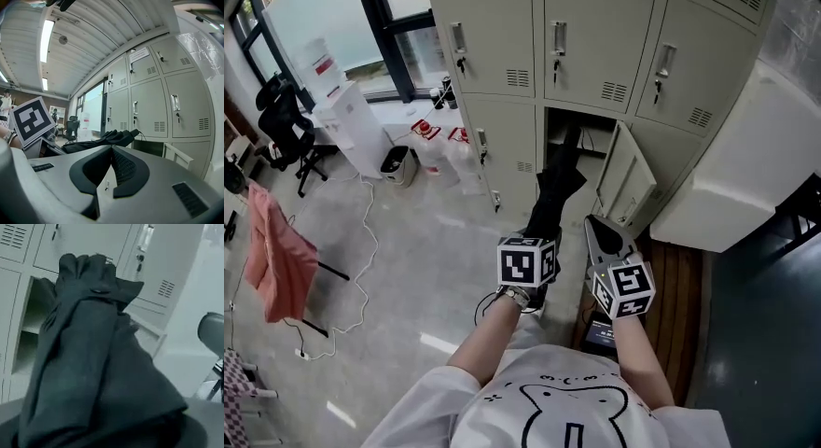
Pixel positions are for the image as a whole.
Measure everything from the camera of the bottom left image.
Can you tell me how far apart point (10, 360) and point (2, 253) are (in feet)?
1.260

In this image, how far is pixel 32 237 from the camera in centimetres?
34.2

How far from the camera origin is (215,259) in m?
0.543

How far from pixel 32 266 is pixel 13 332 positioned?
0.781 ft

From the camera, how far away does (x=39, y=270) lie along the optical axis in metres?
0.397

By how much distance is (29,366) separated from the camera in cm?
62.9

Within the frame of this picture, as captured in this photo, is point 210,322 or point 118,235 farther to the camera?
point 118,235

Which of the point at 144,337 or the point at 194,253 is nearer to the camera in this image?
the point at 144,337

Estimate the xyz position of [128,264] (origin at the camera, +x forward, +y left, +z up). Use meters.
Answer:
(0.485, -0.062, 0.241)

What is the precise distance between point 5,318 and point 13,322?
0.100ft

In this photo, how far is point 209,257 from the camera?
20.75 inches

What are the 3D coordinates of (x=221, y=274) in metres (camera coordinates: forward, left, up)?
(0.597, -0.506, 0.255)

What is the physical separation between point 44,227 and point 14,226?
0.287 feet

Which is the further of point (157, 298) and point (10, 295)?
point (157, 298)

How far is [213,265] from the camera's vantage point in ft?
1.818

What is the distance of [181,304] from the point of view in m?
0.630

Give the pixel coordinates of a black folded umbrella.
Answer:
[94,373]

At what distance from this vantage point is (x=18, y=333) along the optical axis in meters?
0.481
